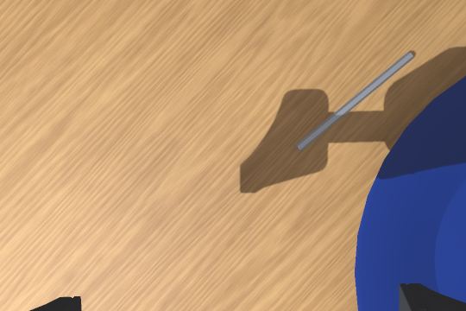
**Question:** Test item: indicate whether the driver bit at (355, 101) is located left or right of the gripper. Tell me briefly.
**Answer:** Hmm, right.

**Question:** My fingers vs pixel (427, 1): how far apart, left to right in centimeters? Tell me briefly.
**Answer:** Approximately 10.0 centimeters to the right.

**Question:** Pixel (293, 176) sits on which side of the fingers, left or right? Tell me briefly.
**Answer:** Right.

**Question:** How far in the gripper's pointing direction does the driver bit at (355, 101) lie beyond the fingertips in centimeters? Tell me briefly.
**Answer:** Roughly 8.6 centimeters ahead of the tips.

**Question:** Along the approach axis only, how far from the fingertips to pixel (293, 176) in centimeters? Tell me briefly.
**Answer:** Approximately 8.8 centimeters.

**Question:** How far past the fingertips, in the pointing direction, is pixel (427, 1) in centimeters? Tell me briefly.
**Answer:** Roughly 9.3 centimeters.

